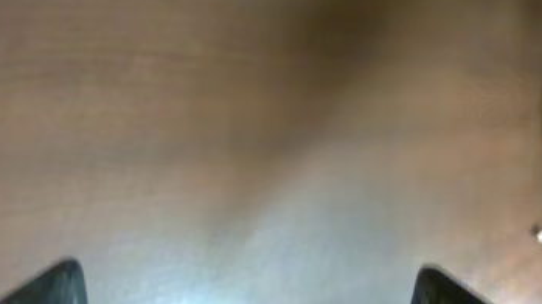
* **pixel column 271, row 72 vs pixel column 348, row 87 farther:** pixel column 348, row 87
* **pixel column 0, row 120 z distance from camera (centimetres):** 24.1
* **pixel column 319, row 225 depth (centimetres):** 39.9
